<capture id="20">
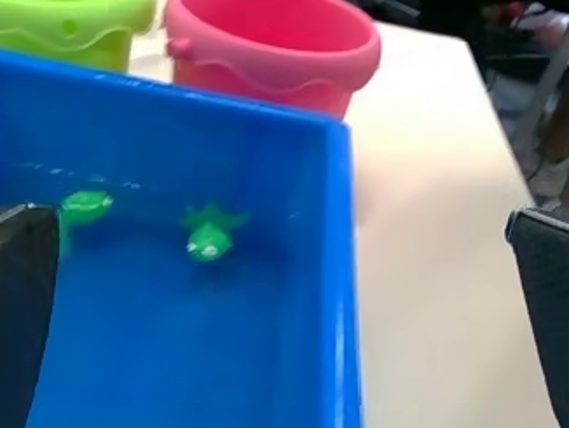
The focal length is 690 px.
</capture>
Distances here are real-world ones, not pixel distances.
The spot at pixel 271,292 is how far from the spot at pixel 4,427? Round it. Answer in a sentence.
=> It comes to 22 cm.
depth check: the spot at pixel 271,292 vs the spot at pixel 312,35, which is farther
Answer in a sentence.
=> It would be the spot at pixel 312,35.
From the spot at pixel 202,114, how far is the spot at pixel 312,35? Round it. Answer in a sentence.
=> It's about 16 cm.
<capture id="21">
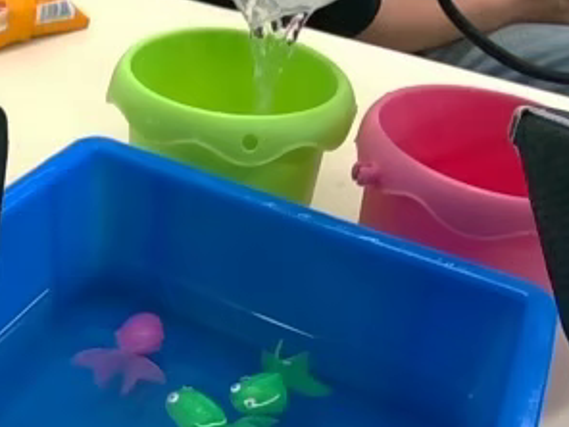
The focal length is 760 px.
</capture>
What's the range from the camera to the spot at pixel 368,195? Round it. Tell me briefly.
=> Somewhere near 33 cm.
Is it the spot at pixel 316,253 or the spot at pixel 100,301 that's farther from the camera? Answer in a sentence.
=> The spot at pixel 100,301 is deeper.
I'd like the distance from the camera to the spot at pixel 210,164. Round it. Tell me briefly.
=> About 32 cm from the camera.
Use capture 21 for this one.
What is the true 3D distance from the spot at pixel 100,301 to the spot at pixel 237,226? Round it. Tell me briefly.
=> Somewhere around 8 cm.
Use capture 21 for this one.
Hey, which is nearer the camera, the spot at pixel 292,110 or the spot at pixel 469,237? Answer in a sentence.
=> That would be the spot at pixel 469,237.
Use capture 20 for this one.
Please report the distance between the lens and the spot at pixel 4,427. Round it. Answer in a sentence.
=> It's roughly 7 cm from the lens.
